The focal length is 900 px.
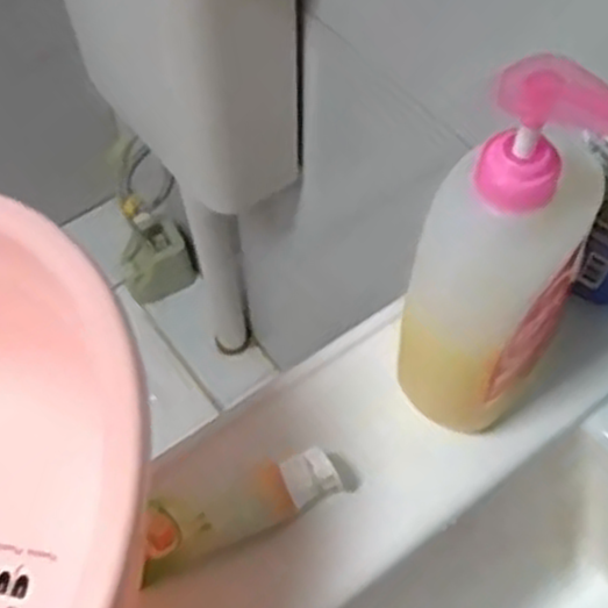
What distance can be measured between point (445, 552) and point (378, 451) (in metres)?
0.098

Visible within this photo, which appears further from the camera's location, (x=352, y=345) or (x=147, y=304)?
(x=147, y=304)

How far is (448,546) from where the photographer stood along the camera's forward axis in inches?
22.42

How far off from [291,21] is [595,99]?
22.41 inches

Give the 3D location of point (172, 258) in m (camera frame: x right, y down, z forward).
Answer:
(-0.231, -0.080, 1.576)

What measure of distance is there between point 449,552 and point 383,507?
0.091 metres

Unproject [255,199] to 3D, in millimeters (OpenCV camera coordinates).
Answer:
(-57, -121, 1033)

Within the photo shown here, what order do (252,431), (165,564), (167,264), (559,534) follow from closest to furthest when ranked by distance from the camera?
(165,564) < (252,431) < (559,534) < (167,264)

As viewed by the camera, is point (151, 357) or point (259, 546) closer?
point (259, 546)

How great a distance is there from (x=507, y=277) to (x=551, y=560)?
25.1 centimetres

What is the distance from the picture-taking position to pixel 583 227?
1.344ft

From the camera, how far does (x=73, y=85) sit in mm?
1558

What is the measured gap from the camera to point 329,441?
1.714ft

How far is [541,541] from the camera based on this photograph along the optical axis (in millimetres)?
580

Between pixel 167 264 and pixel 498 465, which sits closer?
pixel 498 465

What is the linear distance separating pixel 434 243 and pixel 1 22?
126.2cm

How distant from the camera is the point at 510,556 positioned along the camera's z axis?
578 millimetres

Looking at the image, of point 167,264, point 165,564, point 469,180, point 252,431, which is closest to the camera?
point 469,180

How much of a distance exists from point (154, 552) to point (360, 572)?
11.1cm

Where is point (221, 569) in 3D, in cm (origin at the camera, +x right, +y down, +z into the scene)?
(-4.5, 14.3, 49.3)

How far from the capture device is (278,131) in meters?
0.963

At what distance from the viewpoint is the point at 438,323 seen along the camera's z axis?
444mm

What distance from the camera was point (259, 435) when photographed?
52.7 cm
